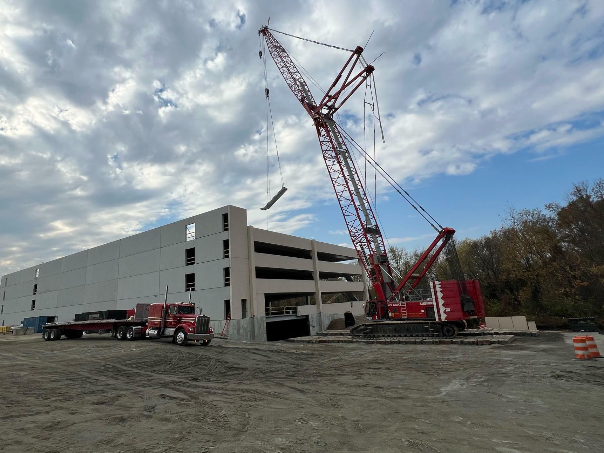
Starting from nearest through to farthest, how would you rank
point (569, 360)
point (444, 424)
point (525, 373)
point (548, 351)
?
point (444, 424) < point (525, 373) < point (569, 360) < point (548, 351)

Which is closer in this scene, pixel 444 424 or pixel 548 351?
pixel 444 424

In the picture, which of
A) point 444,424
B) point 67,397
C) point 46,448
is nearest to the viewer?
point 46,448

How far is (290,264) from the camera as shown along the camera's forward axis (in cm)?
4217

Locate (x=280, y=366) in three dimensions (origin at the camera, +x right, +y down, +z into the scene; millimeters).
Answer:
(-1075, 6600, 16170)

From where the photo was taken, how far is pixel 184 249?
3921cm

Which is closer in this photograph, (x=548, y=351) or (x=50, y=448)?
(x=50, y=448)

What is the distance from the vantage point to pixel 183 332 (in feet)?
73.5

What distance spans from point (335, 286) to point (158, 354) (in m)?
35.1

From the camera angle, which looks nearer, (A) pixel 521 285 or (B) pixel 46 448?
(B) pixel 46 448

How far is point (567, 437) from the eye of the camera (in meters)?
6.61

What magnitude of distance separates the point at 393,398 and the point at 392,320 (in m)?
20.2

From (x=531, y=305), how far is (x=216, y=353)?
3759 centimetres

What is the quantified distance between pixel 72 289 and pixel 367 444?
59765 mm

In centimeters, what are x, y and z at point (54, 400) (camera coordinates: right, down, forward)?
(-700, 493, 935)

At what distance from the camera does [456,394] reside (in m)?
10.0

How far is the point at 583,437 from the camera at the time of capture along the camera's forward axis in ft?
21.6

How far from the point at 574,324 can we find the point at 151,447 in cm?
3762

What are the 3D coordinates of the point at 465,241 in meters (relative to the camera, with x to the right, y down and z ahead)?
(28.29, 2.61, 61.07)

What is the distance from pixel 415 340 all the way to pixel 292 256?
27.8 meters

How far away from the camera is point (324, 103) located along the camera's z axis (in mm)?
35329

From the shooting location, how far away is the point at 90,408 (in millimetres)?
8667

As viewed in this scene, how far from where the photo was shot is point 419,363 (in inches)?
630
